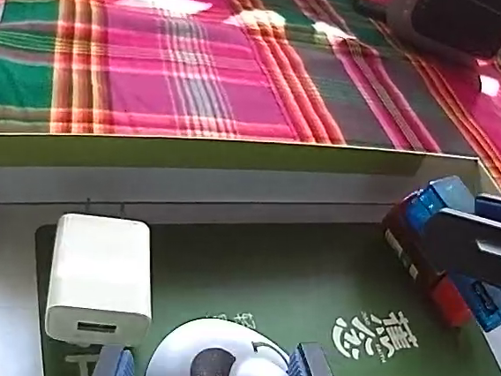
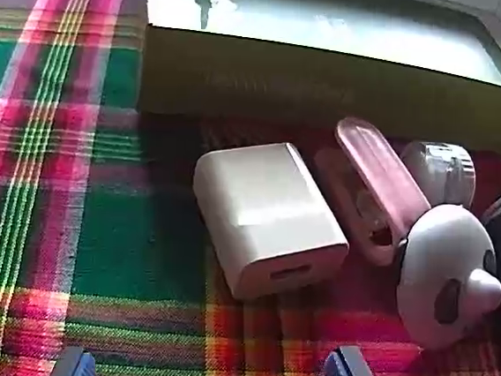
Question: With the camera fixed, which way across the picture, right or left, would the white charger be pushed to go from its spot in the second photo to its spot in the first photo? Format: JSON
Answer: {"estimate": "left"}

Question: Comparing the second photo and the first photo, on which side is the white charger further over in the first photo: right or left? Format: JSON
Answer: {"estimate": "left"}

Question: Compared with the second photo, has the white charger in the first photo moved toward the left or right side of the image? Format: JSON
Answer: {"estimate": "left"}

